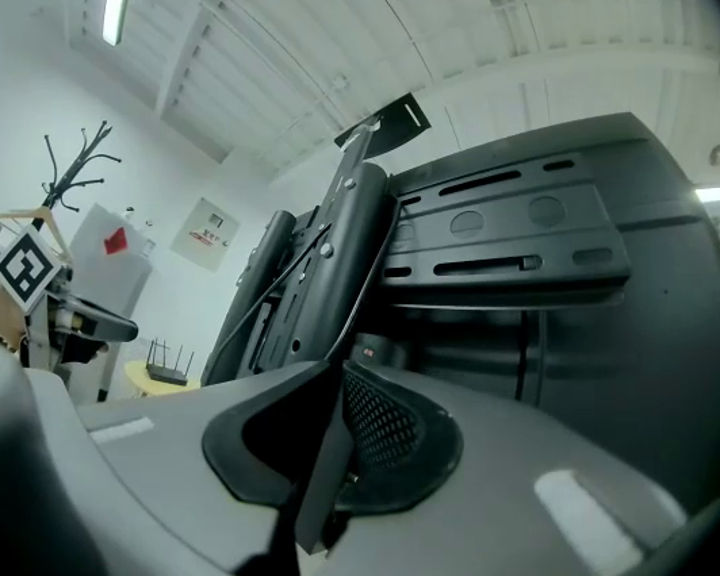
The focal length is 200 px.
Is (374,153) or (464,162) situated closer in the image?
(464,162)

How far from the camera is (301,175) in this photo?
70.14 inches

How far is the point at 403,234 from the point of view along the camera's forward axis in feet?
0.669

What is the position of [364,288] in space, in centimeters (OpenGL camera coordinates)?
(0.4, -0.1, -18.2)

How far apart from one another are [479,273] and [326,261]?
124mm

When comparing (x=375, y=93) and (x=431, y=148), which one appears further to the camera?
(x=431, y=148)

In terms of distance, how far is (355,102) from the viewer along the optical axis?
1156 millimetres

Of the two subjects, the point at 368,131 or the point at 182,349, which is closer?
the point at 368,131

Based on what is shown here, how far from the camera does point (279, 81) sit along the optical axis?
3.336 feet

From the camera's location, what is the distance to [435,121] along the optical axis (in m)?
1.186

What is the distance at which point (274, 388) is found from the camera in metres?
0.075

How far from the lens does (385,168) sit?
1724mm

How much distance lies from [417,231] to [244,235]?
82.97 inches

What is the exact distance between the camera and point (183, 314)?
4.602ft

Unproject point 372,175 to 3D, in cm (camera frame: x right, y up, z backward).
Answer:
(1.7, 13.1, -21.6)

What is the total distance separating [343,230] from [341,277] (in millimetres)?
48

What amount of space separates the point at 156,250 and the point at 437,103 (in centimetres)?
235.9
